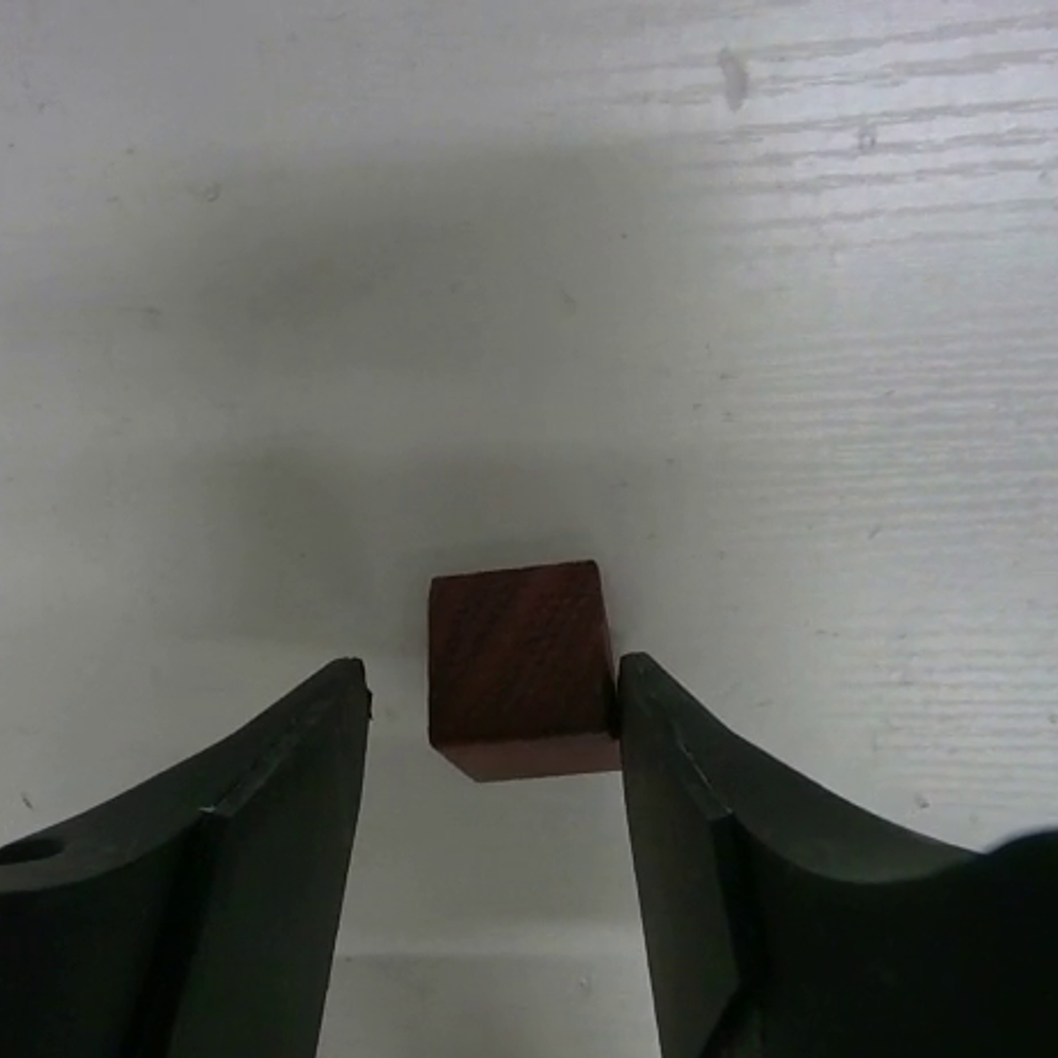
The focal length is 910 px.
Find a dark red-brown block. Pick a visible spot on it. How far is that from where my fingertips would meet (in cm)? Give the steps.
Where the fingertips would meet: at (491, 675), depth ≈ 14.9 cm
Dark red-brown block: at (519, 666), depth ≈ 14.5 cm
Forward = object depth − fingertip depth = 14.5 − 14.9 = -0.4 cm
Right of the fingertips ≈ 0.5 cm
Down from the fingertips ≈ -0.2 cm
Distance = √(forward² + right² + down²) = √((-0.4)² + 0.5² + (-0.2)²) = 0.7 cm
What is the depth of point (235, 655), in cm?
16.6
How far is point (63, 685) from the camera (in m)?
0.173
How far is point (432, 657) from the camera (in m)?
0.148
